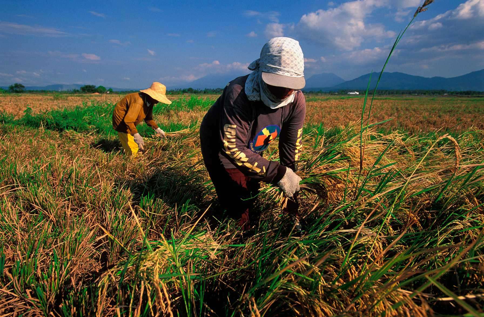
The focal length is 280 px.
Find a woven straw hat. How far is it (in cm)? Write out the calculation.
Position in the image: (158, 92)
Edges: (149, 87), (171, 101)
Span in pixels = √((171 - 149)² + (101 - 87)²) = 26 px
Real span ≈ 29.9 cm
Distance from the camera = focal length · real span / span in pixels = 280 · 29.9 / 26 = 322.0 cm
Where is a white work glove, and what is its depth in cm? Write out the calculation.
Position in the image: (289, 182)
Edges: (289, 197), (290, 169)
Span in pixels = √((290 - 289)² + (197 - 169)²) = 28 px
Real span ≈ 15.1 cm
Distance from the camera = focal length · real span / span in pixels = 280 · 15.1 / 28 = 151.0 cm
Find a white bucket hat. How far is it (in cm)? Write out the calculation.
Position in the image: (281, 63)
Edges: (265, 43), (301, 88)
Span in pixels = √((301 - 265)² + (88 - 43)²) = 58 px
Real span ≈ 27.1 cm
Distance from the camera = focal length · real span / span in pixels = 280 · 27.1 / 58 = 130.8 cm
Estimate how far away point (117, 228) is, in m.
1.571
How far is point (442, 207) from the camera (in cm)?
138.0
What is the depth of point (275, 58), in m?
1.322
